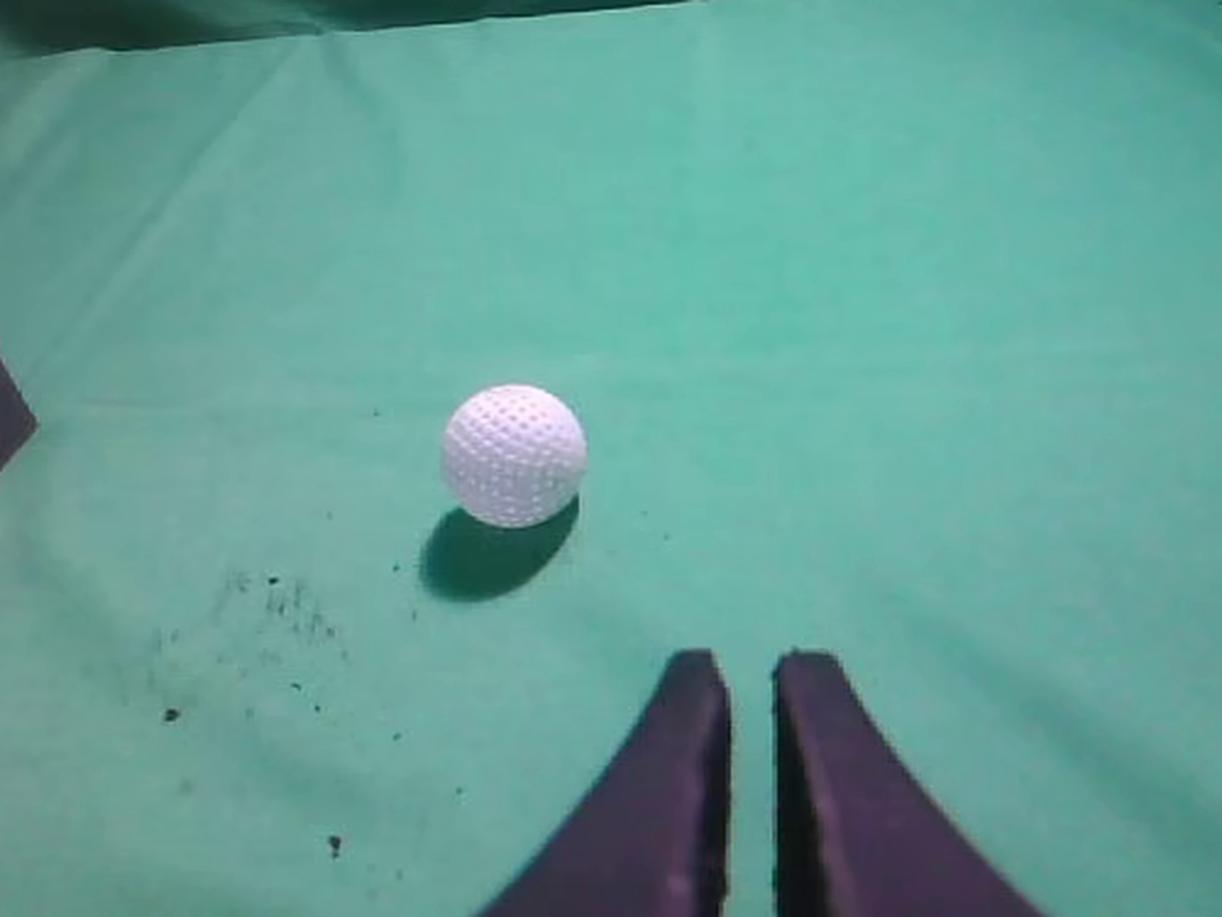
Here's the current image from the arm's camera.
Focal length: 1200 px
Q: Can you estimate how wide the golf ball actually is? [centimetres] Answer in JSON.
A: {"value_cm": 4.0}
